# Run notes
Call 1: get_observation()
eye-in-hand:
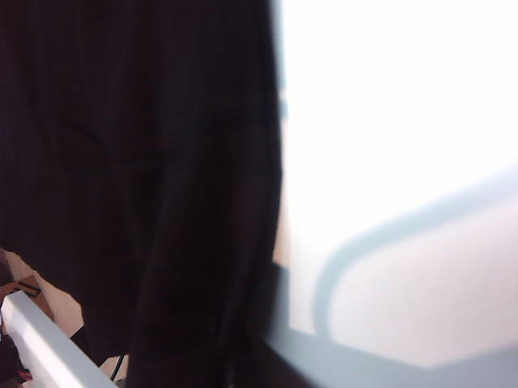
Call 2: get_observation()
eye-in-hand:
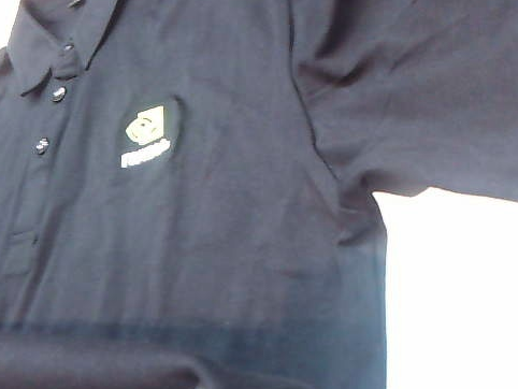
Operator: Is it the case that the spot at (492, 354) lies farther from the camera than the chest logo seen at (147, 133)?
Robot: Nope
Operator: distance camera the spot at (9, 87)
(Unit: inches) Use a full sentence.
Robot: The range from the camera to the spot at (9, 87) is 17.4 inches.
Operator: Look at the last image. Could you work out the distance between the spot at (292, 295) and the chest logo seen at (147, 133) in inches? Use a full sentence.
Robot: Measured in 3D, the distance from the spot at (292, 295) to the chest logo seen at (147, 133) is 5.5 inches.
